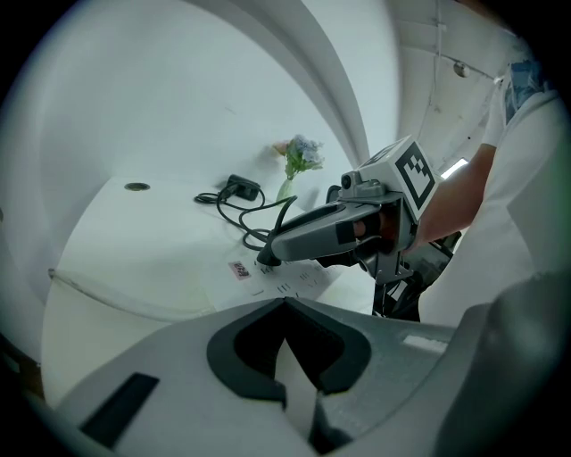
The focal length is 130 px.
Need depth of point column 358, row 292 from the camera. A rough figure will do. approximately 24 centimeters
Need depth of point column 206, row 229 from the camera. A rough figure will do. approximately 22 centimeters
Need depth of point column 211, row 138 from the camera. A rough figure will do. approximately 38 centimeters
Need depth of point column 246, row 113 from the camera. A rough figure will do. approximately 42 centimeters
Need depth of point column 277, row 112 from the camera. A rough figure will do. approximately 49 centimeters
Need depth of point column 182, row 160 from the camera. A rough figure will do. approximately 35 centimeters
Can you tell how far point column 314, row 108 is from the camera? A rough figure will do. approximately 62 centimeters
